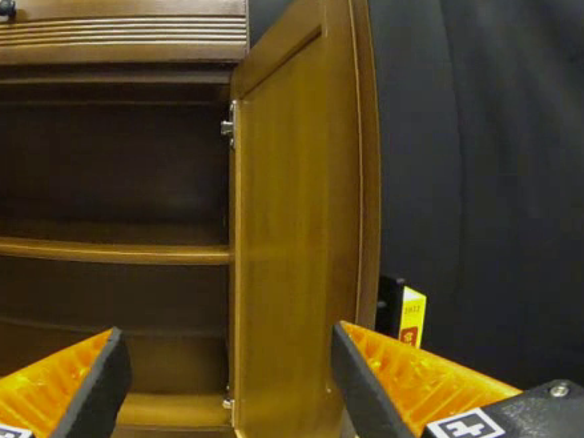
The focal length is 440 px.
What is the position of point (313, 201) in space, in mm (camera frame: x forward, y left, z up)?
(254, -13, 11)

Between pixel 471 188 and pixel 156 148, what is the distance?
2.871 feet

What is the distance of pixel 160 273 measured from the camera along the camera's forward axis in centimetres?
86.7

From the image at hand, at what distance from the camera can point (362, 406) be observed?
119 millimetres

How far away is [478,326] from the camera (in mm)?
1136

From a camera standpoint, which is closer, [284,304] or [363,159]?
[363,159]

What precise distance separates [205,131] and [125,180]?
0.646 ft

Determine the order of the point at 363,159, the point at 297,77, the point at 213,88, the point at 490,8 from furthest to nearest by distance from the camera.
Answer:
1. the point at 490,8
2. the point at 213,88
3. the point at 297,77
4. the point at 363,159

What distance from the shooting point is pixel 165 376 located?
0.682m

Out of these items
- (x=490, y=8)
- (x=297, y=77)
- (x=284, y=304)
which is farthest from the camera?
(x=490, y=8)

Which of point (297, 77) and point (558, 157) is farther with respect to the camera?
point (558, 157)

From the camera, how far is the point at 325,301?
0.788ft

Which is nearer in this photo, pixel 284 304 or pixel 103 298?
pixel 284 304

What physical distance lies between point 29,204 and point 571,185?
1.204 metres

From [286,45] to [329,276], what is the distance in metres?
0.177

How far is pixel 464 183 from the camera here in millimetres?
1188

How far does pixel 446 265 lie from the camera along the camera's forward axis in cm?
117.7

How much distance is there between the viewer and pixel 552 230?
91.6 cm

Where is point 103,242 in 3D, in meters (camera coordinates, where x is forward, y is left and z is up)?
(0.508, 0.238, -0.043)

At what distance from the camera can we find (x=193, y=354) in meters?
0.793

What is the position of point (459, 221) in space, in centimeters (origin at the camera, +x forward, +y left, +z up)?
(117.5, -48.5, -2.8)

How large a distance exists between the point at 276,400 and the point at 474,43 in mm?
1198

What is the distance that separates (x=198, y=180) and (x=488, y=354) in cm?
97.3
